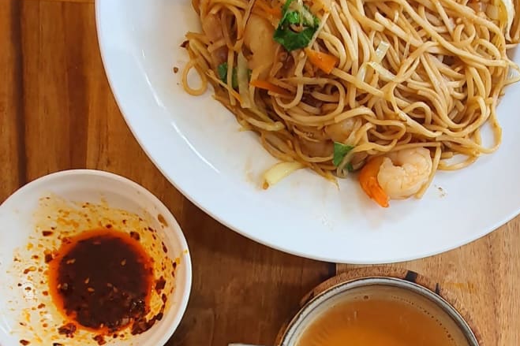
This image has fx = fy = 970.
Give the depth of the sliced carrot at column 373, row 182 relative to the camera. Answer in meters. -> about 0.458 m
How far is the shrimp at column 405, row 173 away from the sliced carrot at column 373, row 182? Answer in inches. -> about 0.6 in
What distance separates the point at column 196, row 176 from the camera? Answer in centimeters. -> about 44.9 cm
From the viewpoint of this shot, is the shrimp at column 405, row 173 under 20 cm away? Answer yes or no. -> no
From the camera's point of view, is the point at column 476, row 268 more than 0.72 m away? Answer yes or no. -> no
